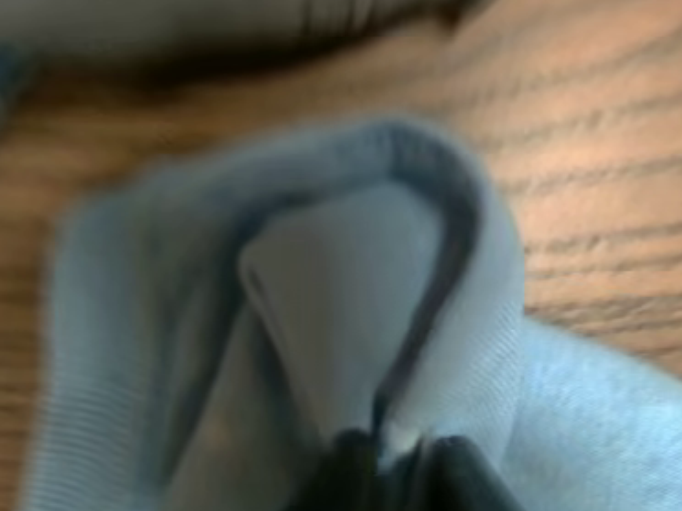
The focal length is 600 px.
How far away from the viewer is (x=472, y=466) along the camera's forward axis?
79mm

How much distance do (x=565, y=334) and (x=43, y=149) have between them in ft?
0.331

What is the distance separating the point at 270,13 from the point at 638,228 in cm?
7.5

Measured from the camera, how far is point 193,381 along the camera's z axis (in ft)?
0.364

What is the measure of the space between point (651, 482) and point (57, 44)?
11.4 centimetres

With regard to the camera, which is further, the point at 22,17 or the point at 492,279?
the point at 492,279

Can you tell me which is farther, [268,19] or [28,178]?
[28,178]

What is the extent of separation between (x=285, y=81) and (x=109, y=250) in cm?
4.3

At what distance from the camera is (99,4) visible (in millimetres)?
69

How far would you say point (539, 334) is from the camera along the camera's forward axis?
10.7 centimetres

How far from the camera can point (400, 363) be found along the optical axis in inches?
4.12

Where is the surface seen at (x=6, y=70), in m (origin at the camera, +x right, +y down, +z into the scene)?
(-0.056, -0.031, 0.106)

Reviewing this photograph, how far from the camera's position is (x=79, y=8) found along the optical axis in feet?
0.225

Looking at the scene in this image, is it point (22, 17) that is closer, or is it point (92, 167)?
point (22, 17)

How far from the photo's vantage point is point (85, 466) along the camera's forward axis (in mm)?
112

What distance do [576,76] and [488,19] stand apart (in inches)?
0.76

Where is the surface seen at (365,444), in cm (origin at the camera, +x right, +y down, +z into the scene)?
(0.4, 2.8, 8.9)

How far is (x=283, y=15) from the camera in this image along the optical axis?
80 mm

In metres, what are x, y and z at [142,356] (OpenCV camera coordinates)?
(-0.035, 0.018, 0.111)

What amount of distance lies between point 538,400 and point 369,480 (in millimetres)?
40

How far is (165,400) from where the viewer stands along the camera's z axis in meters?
0.111
